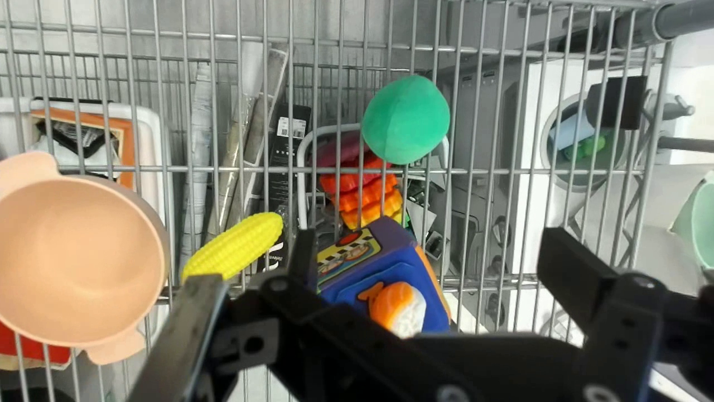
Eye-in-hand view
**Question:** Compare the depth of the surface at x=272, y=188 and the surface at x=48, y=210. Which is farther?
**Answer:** The surface at x=272, y=188

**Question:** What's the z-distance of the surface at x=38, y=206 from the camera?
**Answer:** Around 0.284 metres

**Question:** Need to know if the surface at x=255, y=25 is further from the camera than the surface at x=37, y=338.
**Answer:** Yes

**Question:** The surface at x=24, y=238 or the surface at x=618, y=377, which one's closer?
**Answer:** The surface at x=618, y=377

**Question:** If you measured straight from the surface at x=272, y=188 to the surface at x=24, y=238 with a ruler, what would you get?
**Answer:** Around 0.513 metres

